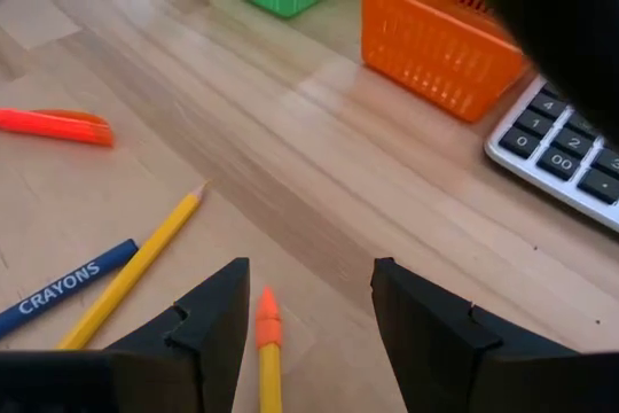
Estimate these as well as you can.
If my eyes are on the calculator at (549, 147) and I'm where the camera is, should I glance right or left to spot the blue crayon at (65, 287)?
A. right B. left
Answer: B
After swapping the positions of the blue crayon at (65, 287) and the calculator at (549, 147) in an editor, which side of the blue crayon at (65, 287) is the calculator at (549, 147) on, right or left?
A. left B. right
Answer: A
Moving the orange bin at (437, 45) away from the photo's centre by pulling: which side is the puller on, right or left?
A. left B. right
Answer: B
